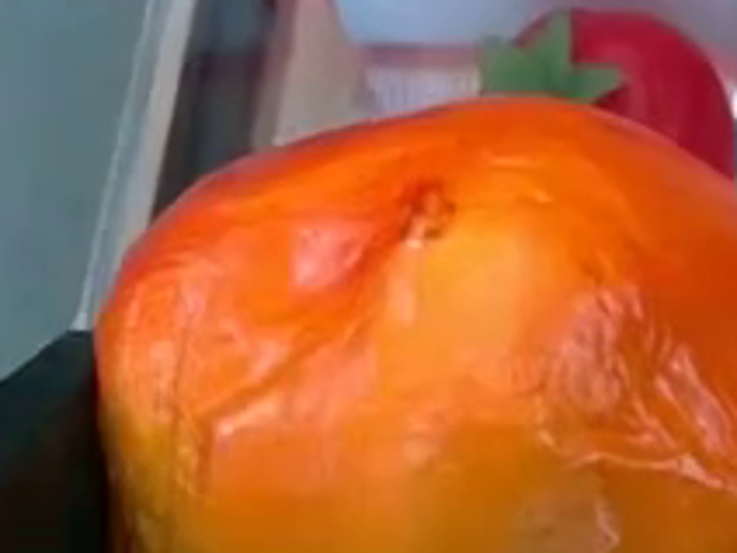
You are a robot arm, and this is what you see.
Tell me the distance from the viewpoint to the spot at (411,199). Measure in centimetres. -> 9.0
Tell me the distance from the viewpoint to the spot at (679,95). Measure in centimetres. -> 25.9
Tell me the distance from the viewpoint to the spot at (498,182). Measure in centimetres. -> 9.0
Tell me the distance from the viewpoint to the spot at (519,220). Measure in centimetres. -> 8.7
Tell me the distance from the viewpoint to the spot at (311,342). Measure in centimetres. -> 8.6
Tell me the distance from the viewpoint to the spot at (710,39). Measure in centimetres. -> 30.9
